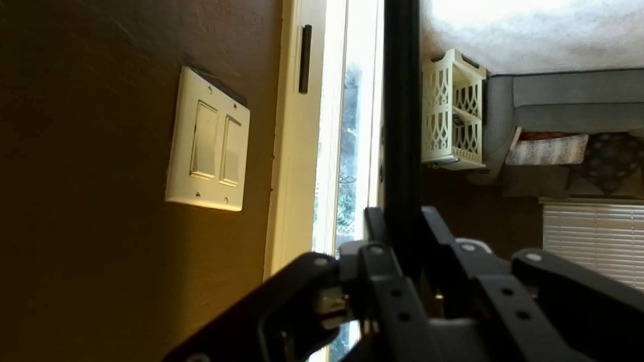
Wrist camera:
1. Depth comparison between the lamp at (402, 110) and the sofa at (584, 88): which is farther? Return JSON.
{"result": "sofa"}
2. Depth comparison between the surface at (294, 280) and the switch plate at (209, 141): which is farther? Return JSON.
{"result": "switch plate at (209, 141)"}
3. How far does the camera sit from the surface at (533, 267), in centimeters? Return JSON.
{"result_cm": 11.4}
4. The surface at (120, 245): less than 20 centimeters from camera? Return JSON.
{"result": false}
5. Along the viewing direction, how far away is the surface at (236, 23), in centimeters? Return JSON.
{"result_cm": 41.4}
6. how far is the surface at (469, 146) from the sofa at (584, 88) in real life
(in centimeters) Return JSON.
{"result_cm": 86.6}
